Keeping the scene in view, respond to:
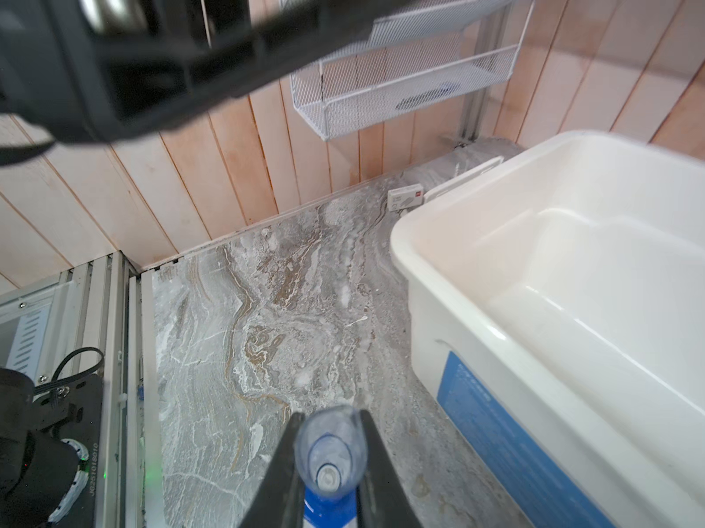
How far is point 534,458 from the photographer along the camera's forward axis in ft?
0.59

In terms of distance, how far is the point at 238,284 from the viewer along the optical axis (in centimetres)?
40.9

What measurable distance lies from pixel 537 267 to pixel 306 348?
28.0cm

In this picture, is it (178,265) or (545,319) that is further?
(178,265)

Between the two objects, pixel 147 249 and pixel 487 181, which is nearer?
pixel 487 181

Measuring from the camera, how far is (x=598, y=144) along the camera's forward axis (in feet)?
0.89

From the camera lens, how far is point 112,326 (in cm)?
37.3

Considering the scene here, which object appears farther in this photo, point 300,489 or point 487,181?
point 487,181

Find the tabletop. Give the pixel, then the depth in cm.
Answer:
[247,320], 36.9 cm

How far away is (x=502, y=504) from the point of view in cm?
25.1

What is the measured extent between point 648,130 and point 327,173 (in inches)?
19.02

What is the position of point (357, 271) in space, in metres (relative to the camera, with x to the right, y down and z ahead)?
(0.003, 0.009, 0.415)

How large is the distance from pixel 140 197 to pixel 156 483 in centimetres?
37.4

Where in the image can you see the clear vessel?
(331, 446)

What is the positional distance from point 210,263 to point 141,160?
173 millimetres

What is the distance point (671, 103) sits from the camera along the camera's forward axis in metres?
0.42

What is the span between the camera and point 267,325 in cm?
36.5

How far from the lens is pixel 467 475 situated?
0.26 metres

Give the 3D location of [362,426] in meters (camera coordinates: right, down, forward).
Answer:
(0.002, 0.043, 0.083)
